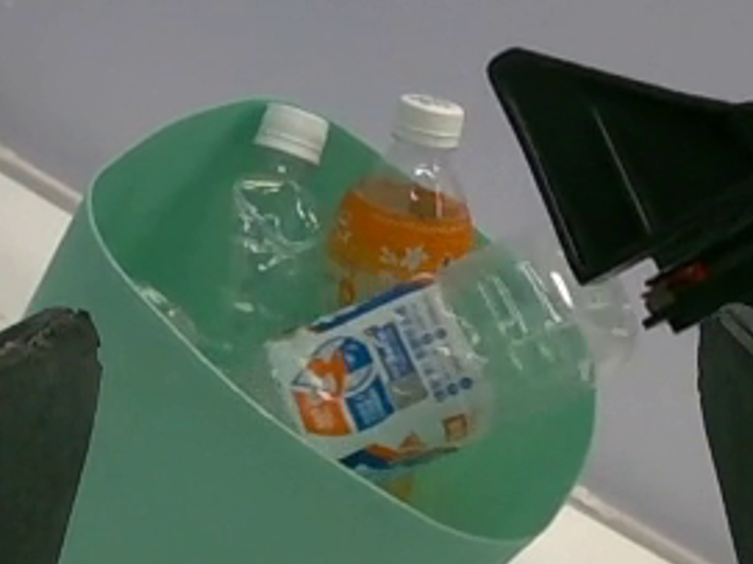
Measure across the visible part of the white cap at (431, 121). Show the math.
Real size ≈ 2.9 cm
Endpoints: (397, 113), (462, 129)
Apparent size = √((462 - 397)² + (129 - 113)²) = 67 px
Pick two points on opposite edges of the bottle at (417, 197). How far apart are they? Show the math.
Real size ≈ 5.4 cm
Endpoints: (341, 204), (462, 193)
Apparent size = √((462 - 341)² + (204 - 193)²) = 121 px
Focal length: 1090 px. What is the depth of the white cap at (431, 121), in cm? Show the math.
Depth = focal length × real size / apparent size = 1090 × 2.9 / 67 = 47.2 cm
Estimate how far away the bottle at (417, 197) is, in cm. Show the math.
Depth = focal length × real size / apparent size = 1090 × 5.4 / 121 = 48.6 cm
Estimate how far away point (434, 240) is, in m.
0.467
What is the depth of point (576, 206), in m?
0.319
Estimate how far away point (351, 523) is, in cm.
33.6
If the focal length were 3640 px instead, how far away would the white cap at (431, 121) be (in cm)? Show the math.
Depth = focal length × real size / apparent size = 3640 × 2.9 / 67 = 157.6 cm
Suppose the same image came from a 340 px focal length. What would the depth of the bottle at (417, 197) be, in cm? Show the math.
Depth = focal length × real size / apparent size = 340 × 5.4 / 121 = 15.2 cm
